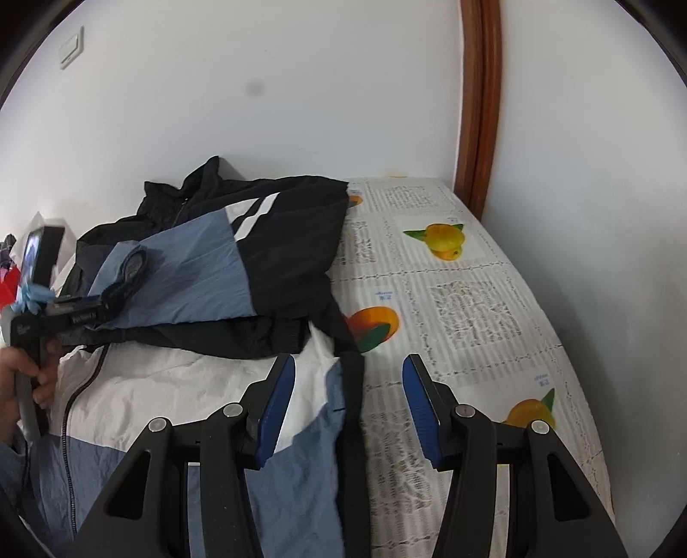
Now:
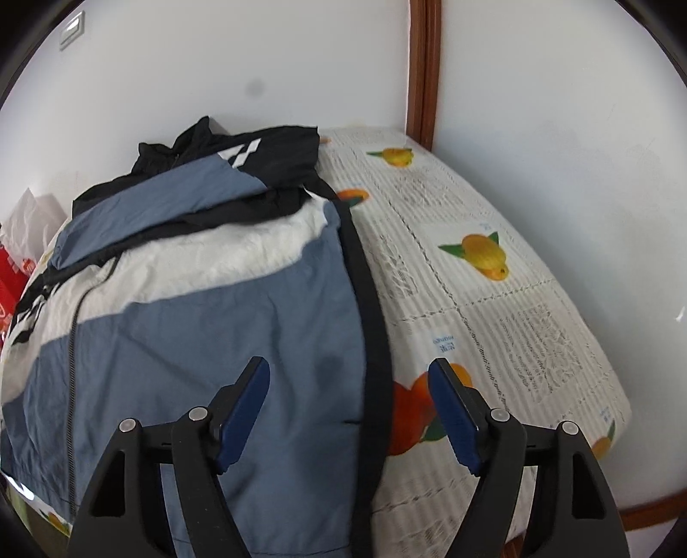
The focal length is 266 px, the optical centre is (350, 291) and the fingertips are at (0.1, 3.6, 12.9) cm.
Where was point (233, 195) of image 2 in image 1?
[216, 316]
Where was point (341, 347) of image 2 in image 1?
out of view
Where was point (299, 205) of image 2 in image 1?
[298, 345]
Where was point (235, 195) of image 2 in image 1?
[218, 316]
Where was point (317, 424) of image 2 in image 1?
out of view
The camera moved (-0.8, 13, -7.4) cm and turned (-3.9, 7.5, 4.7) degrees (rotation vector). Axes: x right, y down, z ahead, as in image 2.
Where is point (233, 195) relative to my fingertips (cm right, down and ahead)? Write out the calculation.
In image 1: (216, 316)
Lens distortion: too large to triangulate
Depth by eye ~ 27.4 cm
Right of the camera ~ -13.6 cm
Down from the camera ~ -11.2 cm
Offset = (right, down, depth) - fingertips = (-13.6, -11.2, 27.4) - (0.1, 3.6, 12.9) = (-13.7, -14.8, 14.5) cm
Between the fingers? no
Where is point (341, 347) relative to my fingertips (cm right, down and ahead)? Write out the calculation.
In image 1: out of view, so can't triangulate
Depth by eye ~ 17.2 cm
Right of the camera = (x - centre x) * depth / focal length = (341 - 350) * 17.2 / 266 = -0.6 cm
Down from the camera = (y - centre y) * depth / focal length = (347 - 291) * 17.2 / 266 = 3.6 cm
Offset = (right, down, depth) - fingertips = (-0.6, 3.6, 17.2) - (0.1, 3.6, 12.9) = (-0.7, 0.0, 4.3) cm
Between the fingers? no
